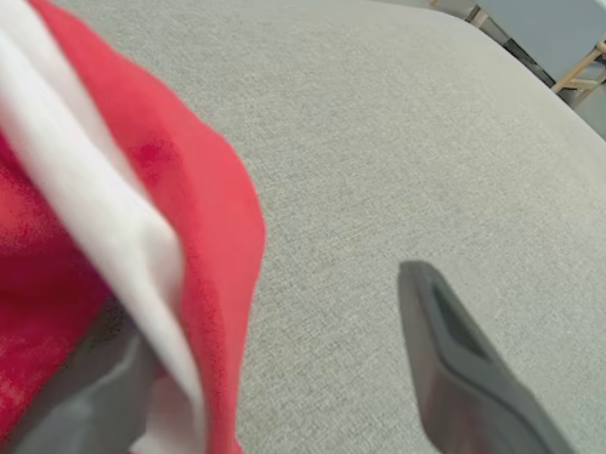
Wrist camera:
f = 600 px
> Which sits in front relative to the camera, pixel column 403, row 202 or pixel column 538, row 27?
That's pixel column 403, row 202.
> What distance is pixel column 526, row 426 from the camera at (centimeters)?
Maybe 7.4 cm.
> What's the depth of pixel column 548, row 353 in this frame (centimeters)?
Maybe 36.0 cm.
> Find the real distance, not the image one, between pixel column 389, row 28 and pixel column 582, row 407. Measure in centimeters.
They're about 40.8 cm apart.
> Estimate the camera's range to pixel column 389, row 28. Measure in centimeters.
61.0 cm, roughly.
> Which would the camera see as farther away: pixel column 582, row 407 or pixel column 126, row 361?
Looks like pixel column 582, row 407.
